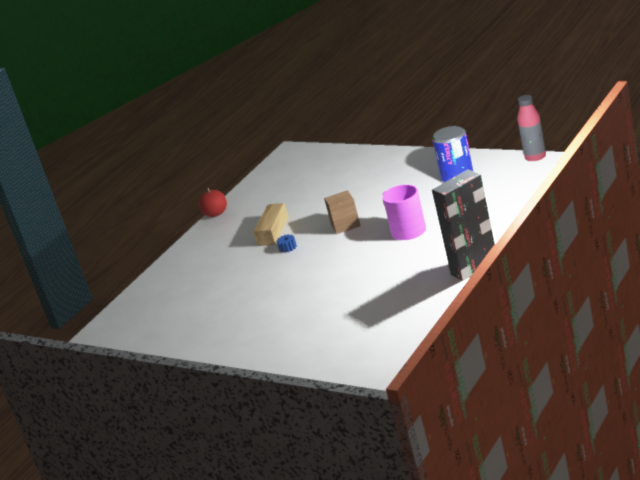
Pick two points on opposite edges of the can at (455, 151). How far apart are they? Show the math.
Physical size ≈ 7.1 cm
Edge pixels: (436, 156), (468, 149)
Size in pixels = √((468 - 436)² + (156 - 149)²) = 33 px
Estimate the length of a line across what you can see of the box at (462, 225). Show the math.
Physical size ≈ 9.9 cm
Edge pixels: (440, 230), (489, 220)
Size in pixels = √((489 - 440)² + (230 - 220)²) = 50 px
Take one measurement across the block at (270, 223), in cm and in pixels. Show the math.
Physical size ≈ 5.2 cm
Edge pixels: (260, 219), (282, 229)
Size in pixels = √((282 - 260)² + (229 - 219)²) = 24 px
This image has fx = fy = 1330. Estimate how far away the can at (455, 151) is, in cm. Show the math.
Depth = focal length × physical size / size in pixels = 1330 × 7.1 / 33 = 286.2 cm
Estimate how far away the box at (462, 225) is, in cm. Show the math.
Depth = focal length × physical size / size in pixels = 1330 × 9.9 / 50 = 263.3 cm
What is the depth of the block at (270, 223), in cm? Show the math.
Depth = focal length × physical size / size in pixels = 1330 × 5.2 / 24 = 288.2 cm
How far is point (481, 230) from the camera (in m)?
2.56
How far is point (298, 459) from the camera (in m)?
2.24
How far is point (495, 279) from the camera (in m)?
2.30
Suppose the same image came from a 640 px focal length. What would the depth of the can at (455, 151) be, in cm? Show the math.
Depth = focal length × physical size / size in pixels = 640 × 7.1 / 33 = 137.7 cm
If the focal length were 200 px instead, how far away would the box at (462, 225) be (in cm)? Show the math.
Depth = focal length × physical size / size in pixels = 200 × 9.9 / 50 = 39.6 cm
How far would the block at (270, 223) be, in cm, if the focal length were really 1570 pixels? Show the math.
Depth = focal length × physical size / size in pixels = 1570 × 5.2 / 24 = 340.2 cm
